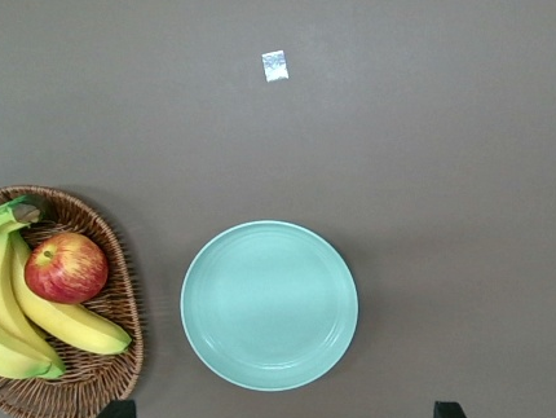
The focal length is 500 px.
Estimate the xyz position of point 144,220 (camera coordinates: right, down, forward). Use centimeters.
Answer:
(-15.1, 1.3, 58.3)

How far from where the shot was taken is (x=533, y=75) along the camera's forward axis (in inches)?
20.66

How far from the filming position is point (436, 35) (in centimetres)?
52.8

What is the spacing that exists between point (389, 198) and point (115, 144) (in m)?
0.311

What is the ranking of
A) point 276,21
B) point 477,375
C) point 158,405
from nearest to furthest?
point 276,21 → point 477,375 → point 158,405

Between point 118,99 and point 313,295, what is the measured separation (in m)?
0.308

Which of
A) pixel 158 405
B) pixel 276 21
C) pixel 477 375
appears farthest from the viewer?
pixel 158 405

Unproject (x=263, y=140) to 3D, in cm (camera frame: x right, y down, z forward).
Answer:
(-1.6, -7.5, 55.9)

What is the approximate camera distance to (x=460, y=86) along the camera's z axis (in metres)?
0.533

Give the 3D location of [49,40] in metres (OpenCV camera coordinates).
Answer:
(-0.245, -0.181, 0.563)

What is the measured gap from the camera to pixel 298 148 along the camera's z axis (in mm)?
557

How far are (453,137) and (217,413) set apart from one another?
427 millimetres

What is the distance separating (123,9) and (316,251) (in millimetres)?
333

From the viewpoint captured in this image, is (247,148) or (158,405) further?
(158,405)

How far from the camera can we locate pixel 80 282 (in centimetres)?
52.4

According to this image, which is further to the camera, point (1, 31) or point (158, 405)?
point (158, 405)

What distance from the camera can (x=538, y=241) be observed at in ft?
1.799

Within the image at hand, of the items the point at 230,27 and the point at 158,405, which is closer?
the point at 230,27

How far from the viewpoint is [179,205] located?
57.7cm

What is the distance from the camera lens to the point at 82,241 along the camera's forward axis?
538 millimetres

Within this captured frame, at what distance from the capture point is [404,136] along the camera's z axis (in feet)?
1.790

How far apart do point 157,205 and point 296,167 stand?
164 millimetres

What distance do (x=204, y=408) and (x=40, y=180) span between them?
0.327 metres
